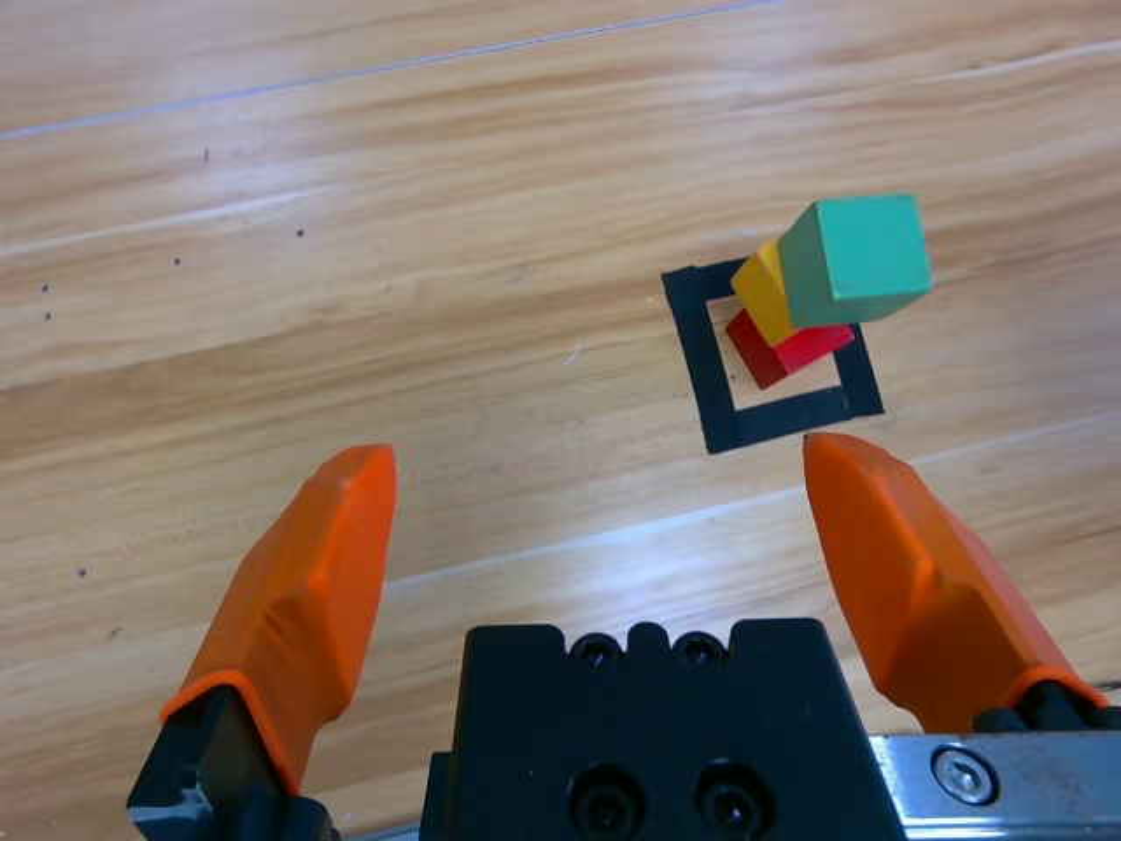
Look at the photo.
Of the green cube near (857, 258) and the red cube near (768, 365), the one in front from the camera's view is the green cube.
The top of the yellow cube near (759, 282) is 0.081m above the table.
